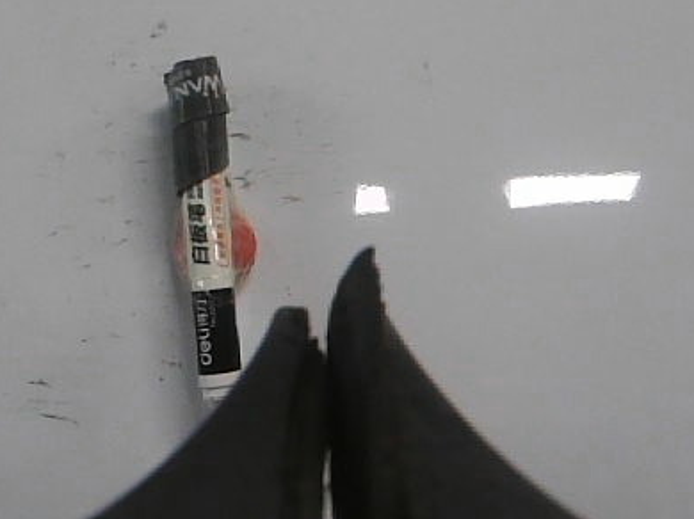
How far does the camera sit from the surface at x=589, y=434? Answer: 0.334 m
Could you check which is nearer to the camera, the surface at x=273, y=36 or the surface at x=388, y=372? Answer: the surface at x=388, y=372
is the surface at x=11, y=205 closer than 0.8 m to the camera
Yes or no? Answer: yes
The surface at x=411, y=438 closer than the surface at x=671, y=495? Yes or no? Answer: yes
From the camera, how far is the surface at x=18, y=112? Answer: 0.319 m
How far from the surface at x=589, y=434 is the surface at x=273, y=36? Answer: 0.190 m
